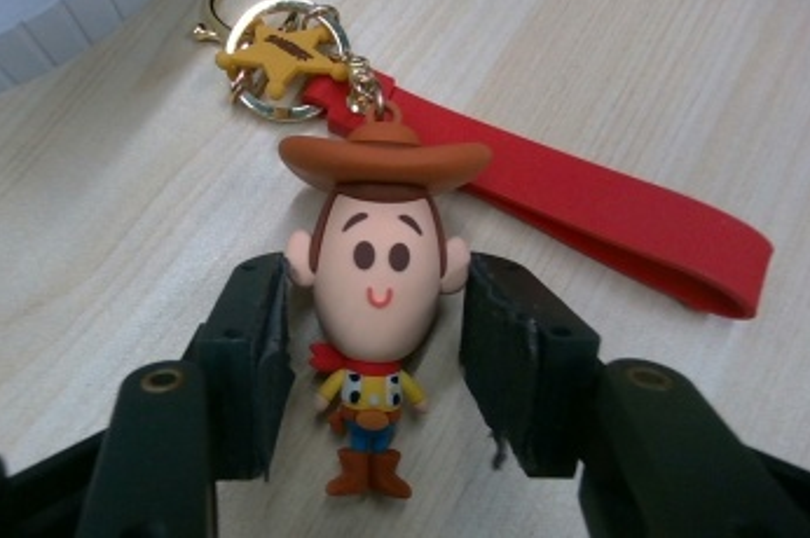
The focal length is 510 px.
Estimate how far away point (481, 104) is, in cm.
12.4
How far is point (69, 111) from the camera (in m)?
0.120
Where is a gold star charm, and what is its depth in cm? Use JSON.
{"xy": [279, 54], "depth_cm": 11.5}
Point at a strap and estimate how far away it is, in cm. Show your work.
Location: (602, 216)
Edges: (548, 233), (585, 160)
Apparent size = √((585 - 548)² + (233 - 160)²) = 82 px
Real size ≈ 1.8 cm
Distance = focal length · real size / apparent size = 510 · 1.8 / 82 = 11.2 cm
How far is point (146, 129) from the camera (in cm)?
12.0
